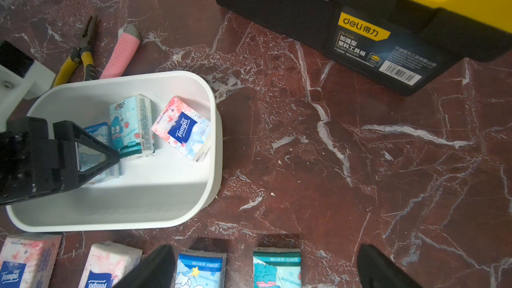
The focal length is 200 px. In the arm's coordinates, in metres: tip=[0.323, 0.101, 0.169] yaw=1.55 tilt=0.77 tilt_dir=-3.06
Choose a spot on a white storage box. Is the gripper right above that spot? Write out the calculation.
White storage box: at (166, 187)
Spot straight below the gripper: (277, 226)
Gap right in the image ≈ -0.151 m
Gap up in the image ≈ 0.045 m
Image right, in the arm's axes = (cos(yaw), sin(yaw)) = (cos(1.55), sin(1.55)) = (0.021, 1.000)
Image up, in the arm's axes = (-sin(yaw), cos(yaw)) = (-1.000, 0.021)
Move = gap right * image right + gap up * image up = -0.151 * (0.021, 1.000) + 0.045 * (-1.000, 0.021) = (-0.048, -0.150) m
Target = tip + move = (0.323, 0.101) + (-0.048, -0.150) = (0.275, -0.049) m
Distance to move = sqrt((-0.048)^2 + (-0.150)^2) = 0.157 m
Lined up (within 0.02 m)? 0.157 >= 0.02, so no
